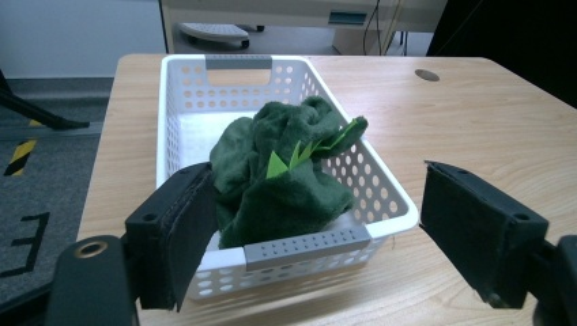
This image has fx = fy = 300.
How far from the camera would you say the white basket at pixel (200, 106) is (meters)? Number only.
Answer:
0.369
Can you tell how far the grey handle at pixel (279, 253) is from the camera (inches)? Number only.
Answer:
6.7
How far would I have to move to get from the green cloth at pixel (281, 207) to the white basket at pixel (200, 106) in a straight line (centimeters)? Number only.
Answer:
23.2
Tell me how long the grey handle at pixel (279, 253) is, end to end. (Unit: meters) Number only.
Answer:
0.079
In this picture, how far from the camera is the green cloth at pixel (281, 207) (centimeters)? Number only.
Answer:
18.7
